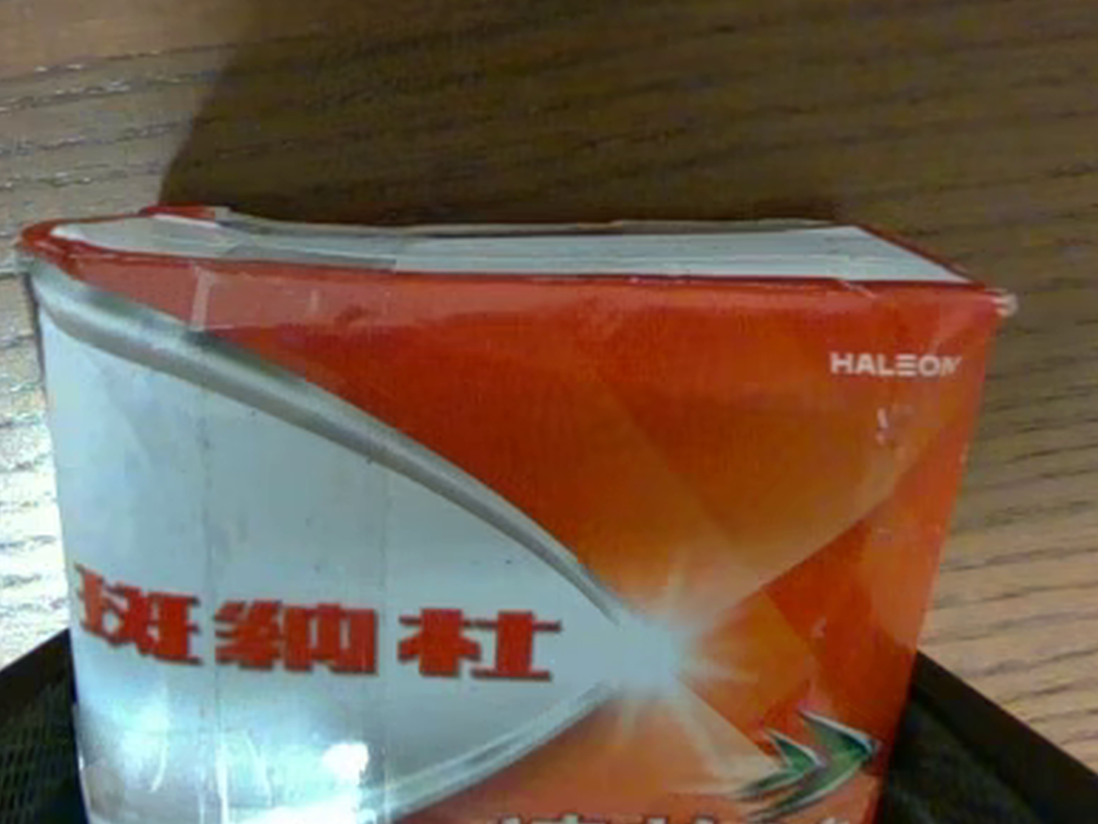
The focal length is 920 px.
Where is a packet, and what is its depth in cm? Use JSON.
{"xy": [507, 479], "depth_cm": 6.4}
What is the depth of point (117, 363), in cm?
6.3
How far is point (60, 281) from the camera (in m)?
0.063
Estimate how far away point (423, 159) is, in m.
0.090
